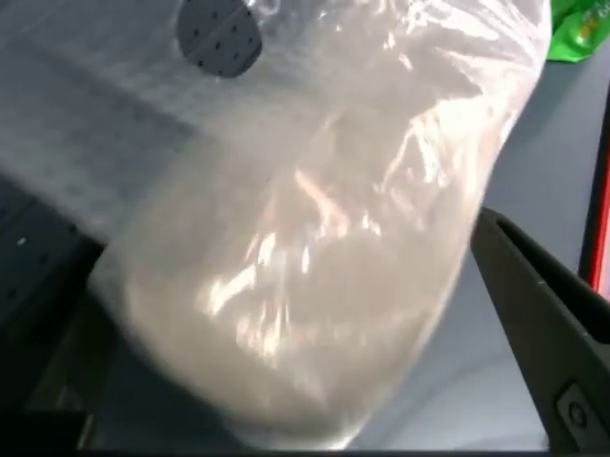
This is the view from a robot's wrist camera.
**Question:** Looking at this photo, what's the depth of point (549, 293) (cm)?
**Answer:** Around 9.2 cm

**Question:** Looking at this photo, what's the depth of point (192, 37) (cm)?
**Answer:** Around 27.7 cm

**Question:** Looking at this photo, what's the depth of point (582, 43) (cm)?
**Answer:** Around 37.5 cm

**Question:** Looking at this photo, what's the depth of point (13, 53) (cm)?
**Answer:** Around 17.5 cm

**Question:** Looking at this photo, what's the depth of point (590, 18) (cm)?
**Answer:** Around 36.4 cm

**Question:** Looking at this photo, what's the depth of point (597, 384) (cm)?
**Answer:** Around 7.8 cm

